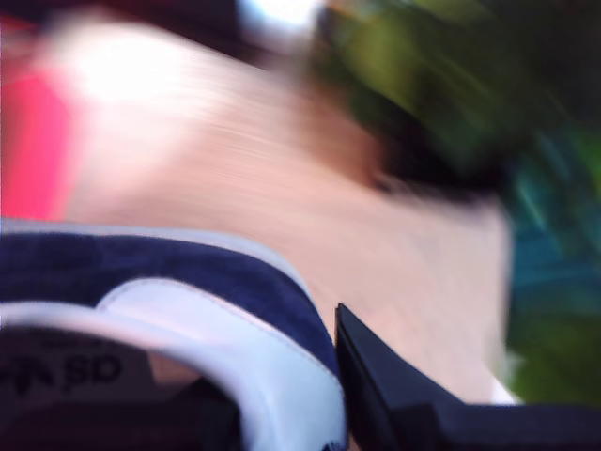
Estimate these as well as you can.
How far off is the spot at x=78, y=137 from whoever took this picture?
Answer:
38.2 centimetres
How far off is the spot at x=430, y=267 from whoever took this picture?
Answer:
40.5 centimetres
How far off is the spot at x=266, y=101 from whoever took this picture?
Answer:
41.5 centimetres
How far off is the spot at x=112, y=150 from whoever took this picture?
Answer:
38.4 centimetres
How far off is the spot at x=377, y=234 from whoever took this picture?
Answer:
40.4 centimetres
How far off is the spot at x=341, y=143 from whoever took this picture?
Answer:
41.7 centimetres
